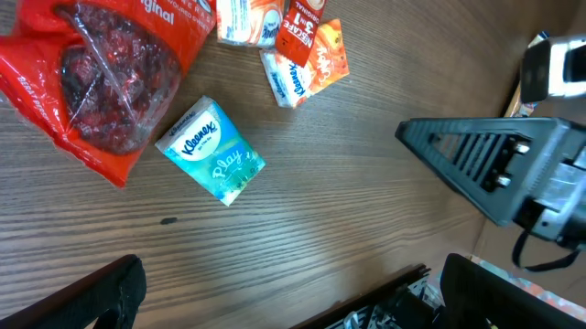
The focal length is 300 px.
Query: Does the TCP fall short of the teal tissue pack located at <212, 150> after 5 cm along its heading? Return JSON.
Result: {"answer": true}
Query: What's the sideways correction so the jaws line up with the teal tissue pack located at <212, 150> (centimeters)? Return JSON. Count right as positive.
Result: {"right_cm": -5.8}
